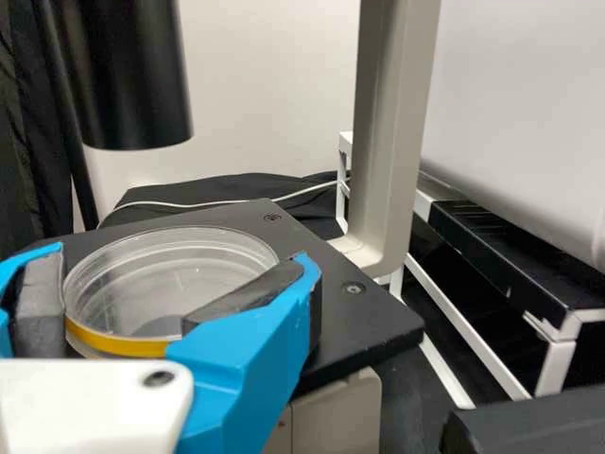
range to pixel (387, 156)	23 centimetres
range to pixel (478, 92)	31 centimetres
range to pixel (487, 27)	30 centimetres
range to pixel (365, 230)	27 centimetres
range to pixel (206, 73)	76 centimetres
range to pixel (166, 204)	67 centimetres
